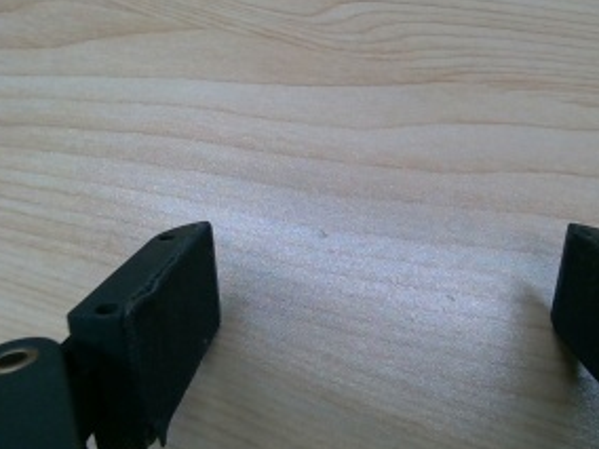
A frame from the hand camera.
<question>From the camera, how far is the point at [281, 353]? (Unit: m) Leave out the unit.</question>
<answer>0.098</answer>
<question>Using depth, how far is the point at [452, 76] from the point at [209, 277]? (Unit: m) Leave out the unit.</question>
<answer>0.094</answer>
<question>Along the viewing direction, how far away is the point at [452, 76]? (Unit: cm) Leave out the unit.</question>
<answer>13.4</answer>
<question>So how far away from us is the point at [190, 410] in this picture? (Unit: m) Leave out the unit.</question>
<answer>0.095</answer>
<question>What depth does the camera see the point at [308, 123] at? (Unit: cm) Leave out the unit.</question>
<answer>13.0</answer>
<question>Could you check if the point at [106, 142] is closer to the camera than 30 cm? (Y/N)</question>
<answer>Y.</answer>
